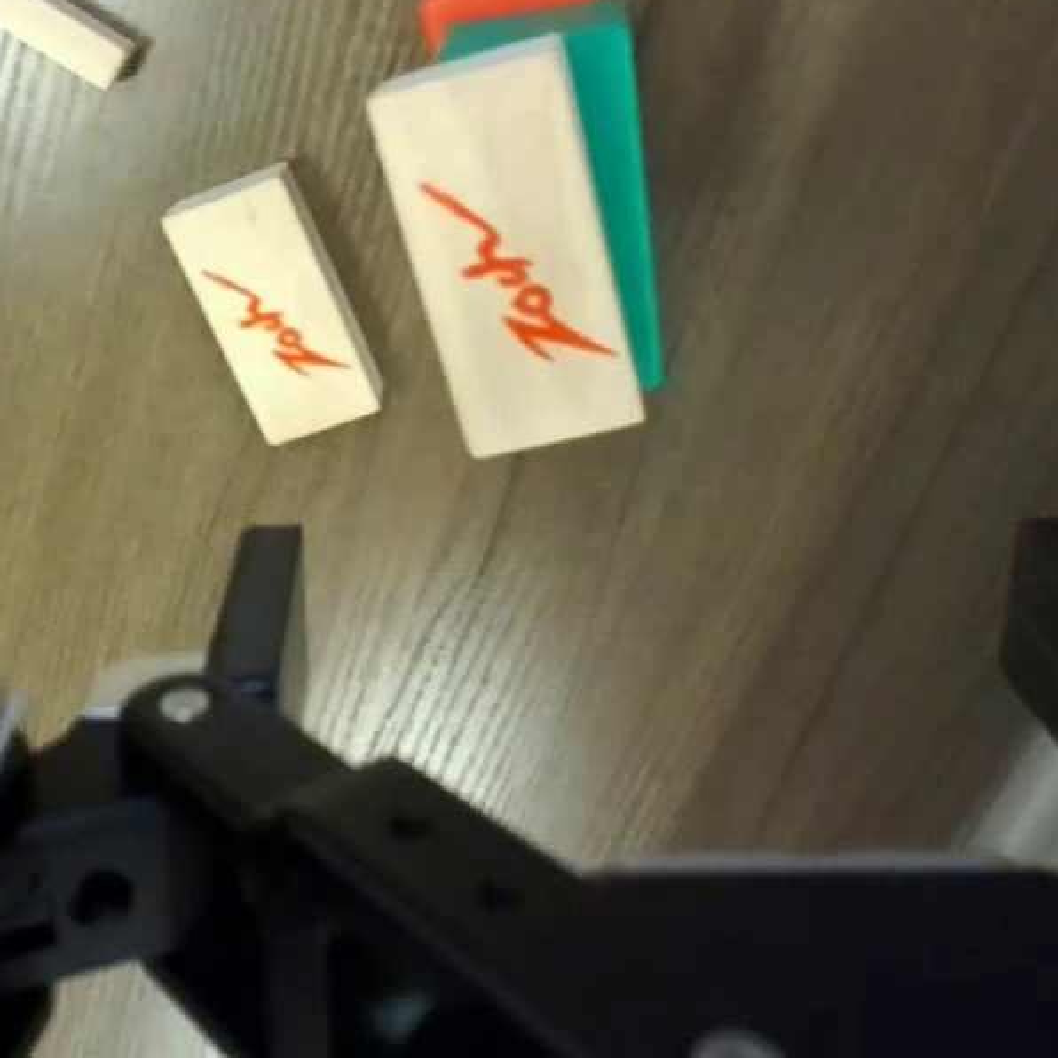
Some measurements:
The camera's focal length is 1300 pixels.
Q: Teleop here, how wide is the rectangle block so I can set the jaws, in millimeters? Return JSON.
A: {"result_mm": 32}
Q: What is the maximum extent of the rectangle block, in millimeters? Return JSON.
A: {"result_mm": 62}
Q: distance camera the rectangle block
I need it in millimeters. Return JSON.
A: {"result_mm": 292}
